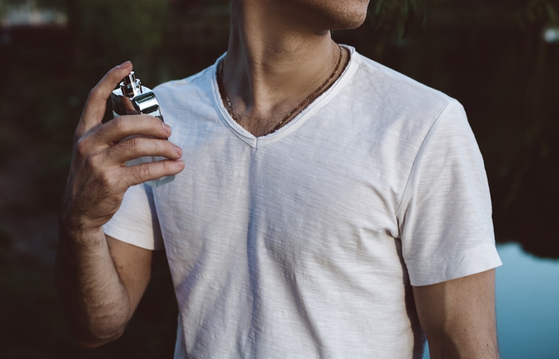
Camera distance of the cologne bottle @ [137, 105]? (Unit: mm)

approximately 941 millimetres

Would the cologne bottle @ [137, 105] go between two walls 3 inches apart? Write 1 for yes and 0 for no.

1

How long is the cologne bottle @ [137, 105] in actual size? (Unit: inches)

approximately 4.4 inches

